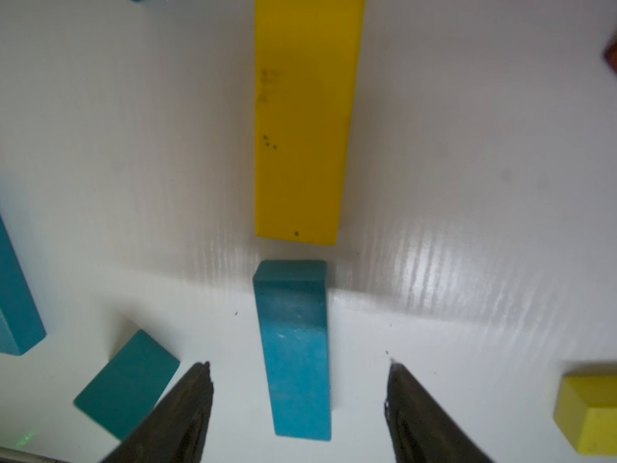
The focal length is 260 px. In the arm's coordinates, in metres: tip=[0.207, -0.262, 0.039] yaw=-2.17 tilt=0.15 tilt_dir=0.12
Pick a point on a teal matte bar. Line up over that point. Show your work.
Teal matte bar: pixel (296, 352)
Going straight down, the gripper lands at: (302, 345)
Error right in the picture ~ -0.003 m
Error up in the picture ~ -0.003 m
Picture right, in the arm's axes = (cos(yaw), sin(yaw)) = (cos(-2.17), sin(-2.17)) = (-0.564, -0.826)
Picture up, in the arm's axes = (-sin(yaw), cos(yaw)) = (0.826, -0.564)
Move = error right * picture right + error up * picture up = -0.003 * (-0.564, -0.826) + (-0.003) * (0.826, -0.564) = (-0.001, 0.004) m
Goal = tip + move = (0.207, -0.262) + (-0.001, 0.004) = (0.206, -0.258) m
Distance to move = sqrt((-0.001)**2 + 0.004**2) = 0.004 m
Already lined up (within 0.02 m)? 0.004 < 0.02, so yes
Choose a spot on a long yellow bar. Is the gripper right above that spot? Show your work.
Long yellow bar: pixel (302, 120)
Going straight down, the gripper lands at: (302, 345)
Error right in the picture ~ 0.000 m
Error up in the picture ~ 0.082 m
Picture right, in the arm's axes = (cos(yaw), sin(yaw)) = (cos(-2.17), sin(-2.17)) = (-0.564, -0.826)
Picture up, in the arm's axes = (-sin(yaw), cos(yaw)) = (0.826, -0.564)
Move = error right * picture right + error up * picture up = 0.000 * (-0.564, -0.826) + 0.082 * (0.826, -0.564) = (0.068, -0.046) m
Goal = tip + move = (0.207, -0.262) + (0.068, -0.046) = (0.275, -0.308) m
Distance to move = sqrt(0.068**2 + (-0.046)**2) = 0.082 m
Lined up (within 0.02 m)? 0.082 >= 0.02, so no
